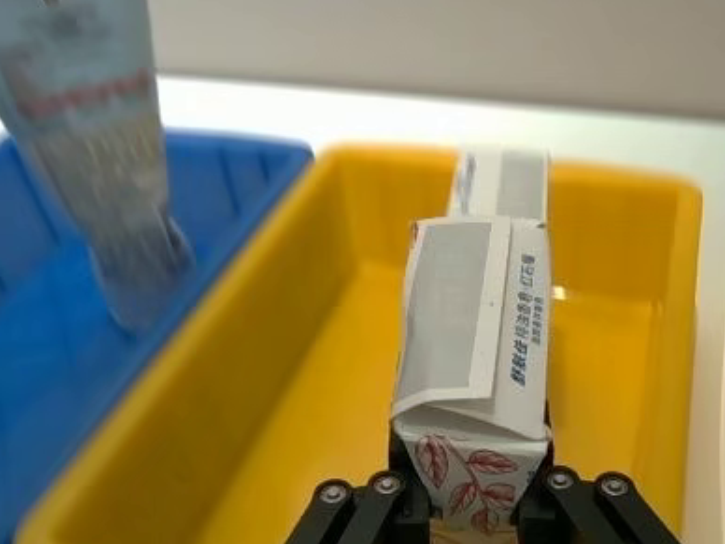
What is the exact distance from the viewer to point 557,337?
1.088 feet

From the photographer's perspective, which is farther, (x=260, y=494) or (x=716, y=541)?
(x=260, y=494)

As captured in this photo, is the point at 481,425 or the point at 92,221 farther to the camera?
the point at 92,221

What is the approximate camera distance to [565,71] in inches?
18.90

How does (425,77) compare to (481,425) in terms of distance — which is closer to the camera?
(481,425)

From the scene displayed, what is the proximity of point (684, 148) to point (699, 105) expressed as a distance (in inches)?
1.38

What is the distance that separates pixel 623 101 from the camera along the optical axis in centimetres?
47.8

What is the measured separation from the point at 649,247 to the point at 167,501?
0.225 m

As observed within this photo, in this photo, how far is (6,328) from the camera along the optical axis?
0.381m

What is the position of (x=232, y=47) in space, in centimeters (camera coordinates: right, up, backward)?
(-9.4, 16.4, -56.7)

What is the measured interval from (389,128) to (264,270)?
233mm

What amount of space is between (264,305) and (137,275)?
61 millimetres

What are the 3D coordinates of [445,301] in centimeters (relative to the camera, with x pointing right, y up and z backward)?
(1.8, -0.7, -15.9)

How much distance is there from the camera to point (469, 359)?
150mm

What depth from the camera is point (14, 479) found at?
30.7cm

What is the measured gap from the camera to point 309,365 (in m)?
0.333

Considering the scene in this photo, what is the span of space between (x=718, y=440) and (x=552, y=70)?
11.20 inches

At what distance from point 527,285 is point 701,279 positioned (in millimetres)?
239

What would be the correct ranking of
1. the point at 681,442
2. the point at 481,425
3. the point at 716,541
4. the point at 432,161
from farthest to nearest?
the point at 432,161 > the point at 716,541 > the point at 681,442 > the point at 481,425

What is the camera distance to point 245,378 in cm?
29.3

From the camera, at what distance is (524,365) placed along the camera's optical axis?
15.2 centimetres

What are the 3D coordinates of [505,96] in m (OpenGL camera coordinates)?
(0.099, 0.120, -0.508)

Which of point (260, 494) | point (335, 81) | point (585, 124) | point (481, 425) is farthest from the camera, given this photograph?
point (335, 81)
